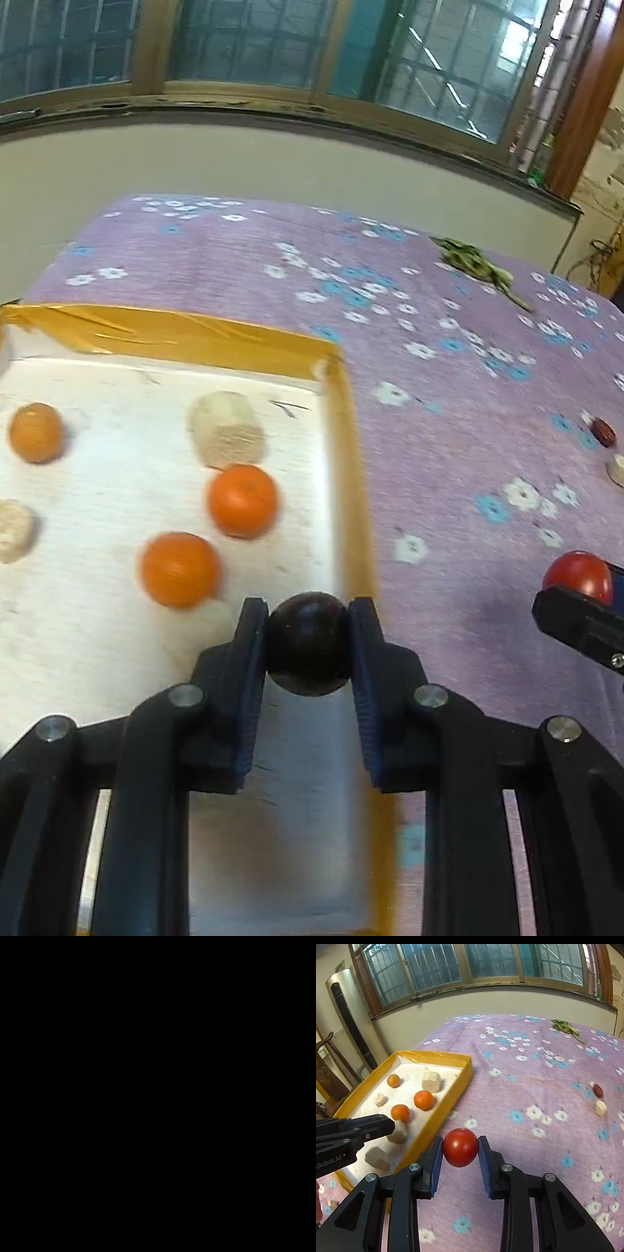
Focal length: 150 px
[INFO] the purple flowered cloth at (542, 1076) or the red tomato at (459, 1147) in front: red tomato
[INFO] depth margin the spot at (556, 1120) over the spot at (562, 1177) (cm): 5.6
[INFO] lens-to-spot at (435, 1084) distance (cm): 26.4
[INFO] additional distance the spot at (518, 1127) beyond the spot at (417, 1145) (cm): 3.0
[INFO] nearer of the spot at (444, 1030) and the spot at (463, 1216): spot at (463, 1216)
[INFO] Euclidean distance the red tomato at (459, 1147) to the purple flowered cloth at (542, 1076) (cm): 23.7
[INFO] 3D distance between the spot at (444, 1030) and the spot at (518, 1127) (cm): 46.1
